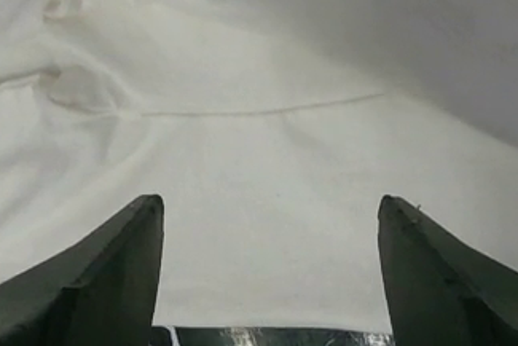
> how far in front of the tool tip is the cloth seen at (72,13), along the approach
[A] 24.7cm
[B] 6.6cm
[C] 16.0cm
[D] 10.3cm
D
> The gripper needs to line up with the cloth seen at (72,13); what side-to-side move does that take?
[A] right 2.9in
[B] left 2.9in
B
